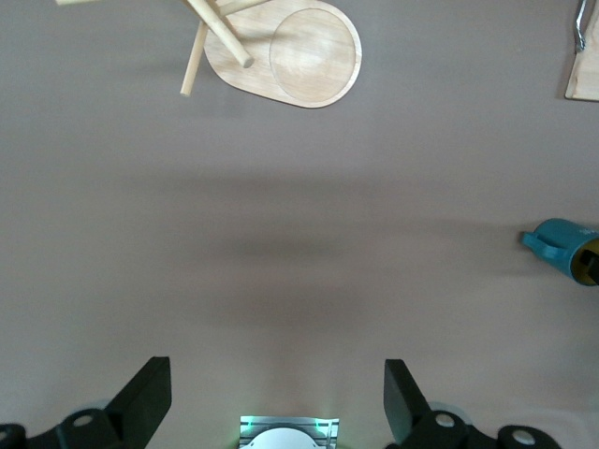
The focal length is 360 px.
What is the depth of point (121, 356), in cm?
65.1
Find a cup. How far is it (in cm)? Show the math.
Location: (567, 248)
Edges: (555, 267), (581, 225)
Apparent span = √((581 - 555)² + (267 - 225)²) = 49 px
Actual span ≈ 7.7 cm
Distance from the camera = focal length × actual span / apparent span = 360 × 7.7 / 49 = 56.6 cm
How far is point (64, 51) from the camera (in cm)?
49.1
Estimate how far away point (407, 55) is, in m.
0.507
